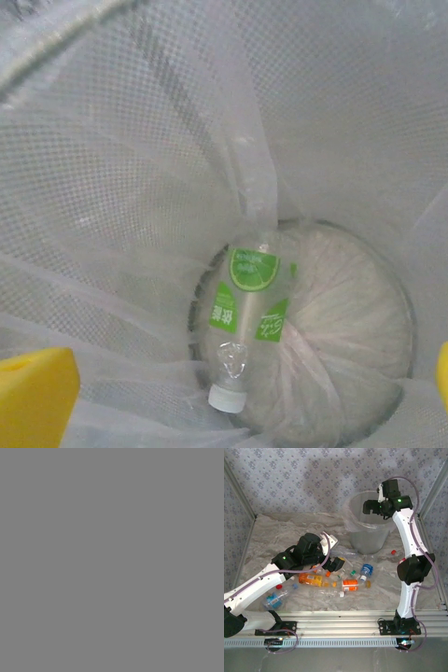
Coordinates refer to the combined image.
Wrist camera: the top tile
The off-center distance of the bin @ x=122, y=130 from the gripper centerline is 5.9cm to the left.
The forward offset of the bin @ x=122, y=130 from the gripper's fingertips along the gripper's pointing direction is 9.6cm.
